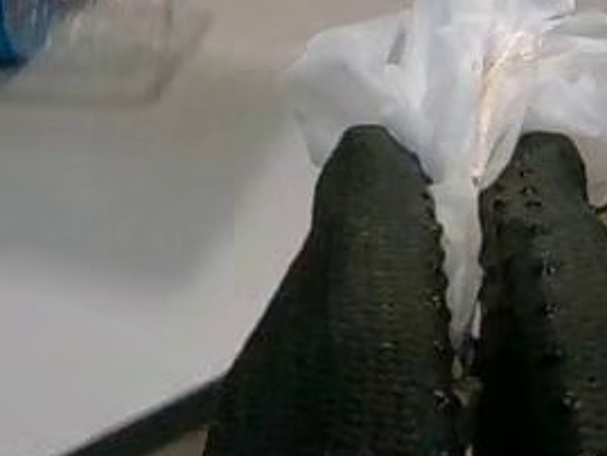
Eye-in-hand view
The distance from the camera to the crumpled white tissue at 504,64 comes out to 9.3 cm.
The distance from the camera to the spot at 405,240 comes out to 7.0 cm.
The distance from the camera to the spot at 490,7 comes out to 9.6 cm.
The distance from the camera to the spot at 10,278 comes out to 28.7 cm.
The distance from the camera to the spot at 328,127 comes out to 9.6 cm.
